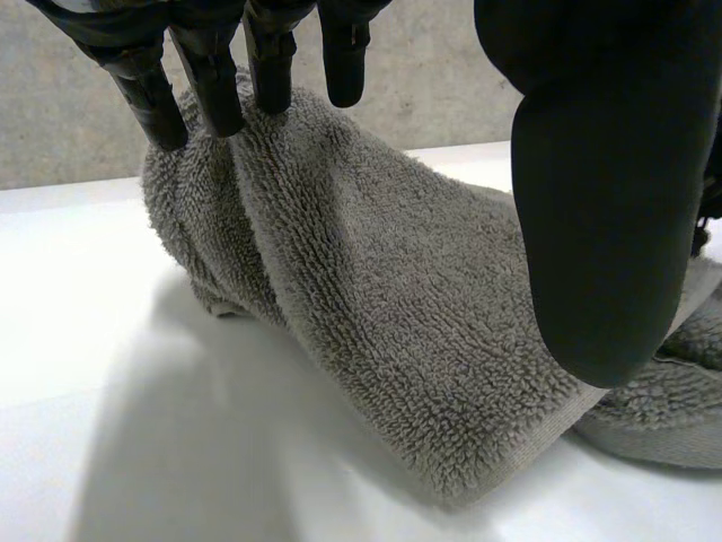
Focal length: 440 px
[request] Tell me the distance from the viewpoint to the point at column 135, row 342. Answer in centimetres.
[reply] 36.7
[request] How far is the table near column 113, row 338 from me, looking through this camera? Answer in centimetres.
[reply] 36.8
[request] What is the Euclidean distance between the table near column 113, row 338 and the point at column 141, row 210? Answer in centimetres.
[reply] 23.7
[request] Could you estimate how much farther the point at column 141, row 210 is from the camera than the point at column 203, row 317? Answer in centimetres.
[reply] 15.1
[request] The point at column 155, row 428 — depth? Answer in centimetres.
[reply] 30.2
[request] Depth-wise, the point at column 187, row 430 or the point at column 311, row 51: which comes first?
[reply] point at column 187, row 430
[request] Would you say the point at column 283, row 347 lies more than 20 cm from where the camera is? True or false?
[reply] true
